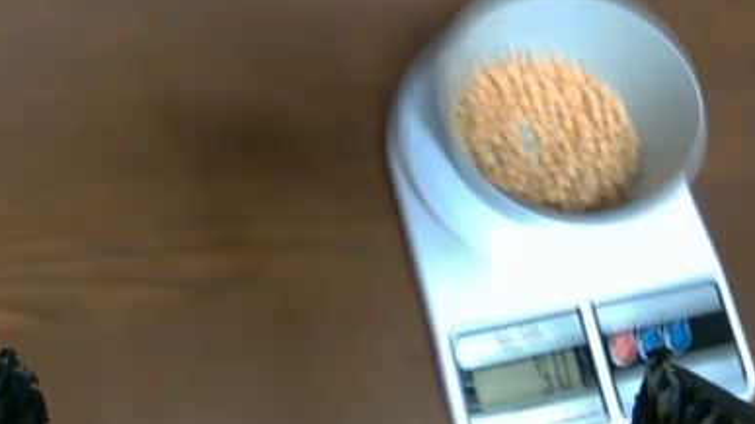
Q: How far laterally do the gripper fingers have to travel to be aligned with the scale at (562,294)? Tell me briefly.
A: Estimate: 4.3 inches right.
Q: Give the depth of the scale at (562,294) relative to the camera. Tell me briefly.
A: The scale at (562,294) sits about 12.4 inches away.
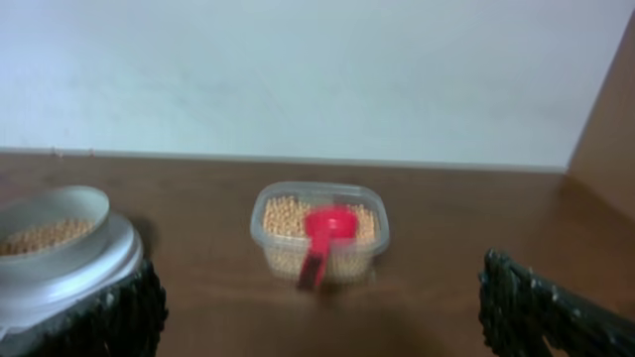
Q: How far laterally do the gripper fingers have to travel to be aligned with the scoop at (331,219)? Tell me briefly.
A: Estimate: 0.7 inches right.
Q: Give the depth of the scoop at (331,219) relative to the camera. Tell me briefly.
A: The scoop at (331,219) sits about 15.0 inches away.
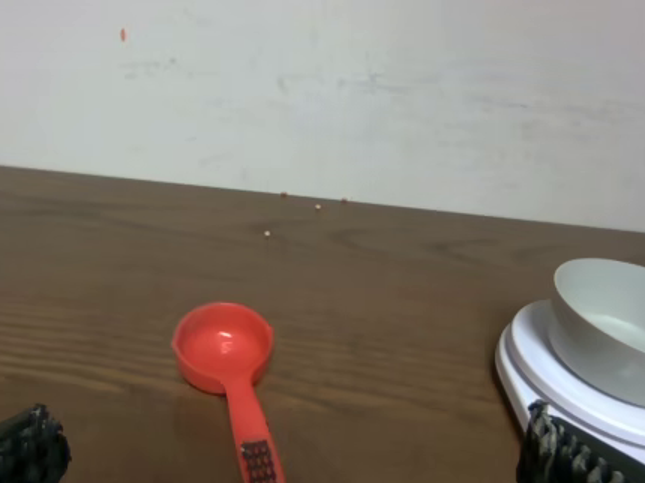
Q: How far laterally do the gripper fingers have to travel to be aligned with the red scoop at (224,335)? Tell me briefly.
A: Estimate: 2.0 inches left.
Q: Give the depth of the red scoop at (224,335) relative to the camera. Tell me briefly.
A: The red scoop at (224,335) sits about 13.6 inches away.
